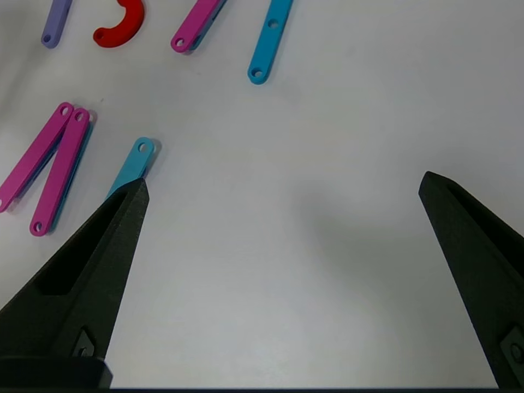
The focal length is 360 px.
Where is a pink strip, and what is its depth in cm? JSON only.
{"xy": [76, 130], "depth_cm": 34.2}
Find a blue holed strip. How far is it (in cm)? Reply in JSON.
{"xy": [274, 18], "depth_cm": 32.3}
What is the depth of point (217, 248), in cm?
29.5
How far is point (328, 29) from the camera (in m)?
0.316
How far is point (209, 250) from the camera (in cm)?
29.6
